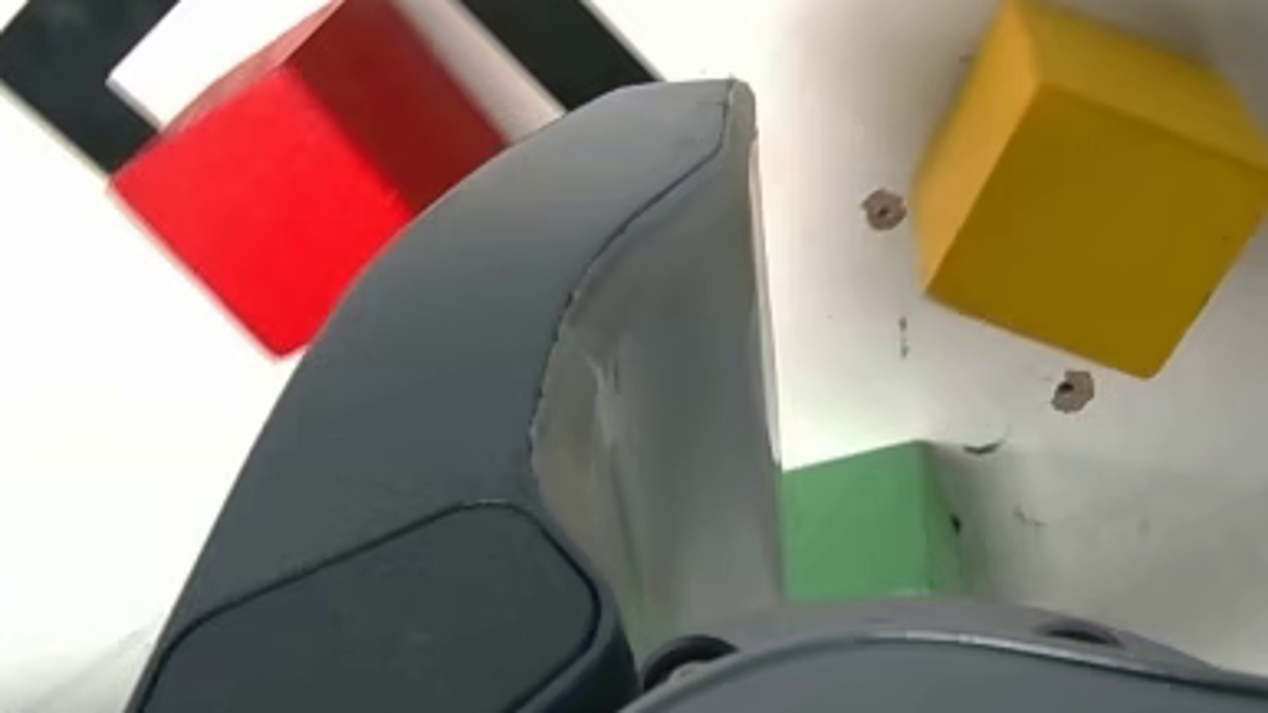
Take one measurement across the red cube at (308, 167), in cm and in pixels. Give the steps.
Real size: about 5.5 cm
Endpoints: (194, 275), (436, 49)
Apparent size = sqrt((436 - 194)^2 + (275 - 49)^2) = 331 px
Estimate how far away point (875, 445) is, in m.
0.263
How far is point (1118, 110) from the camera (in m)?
0.180
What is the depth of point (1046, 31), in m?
0.200
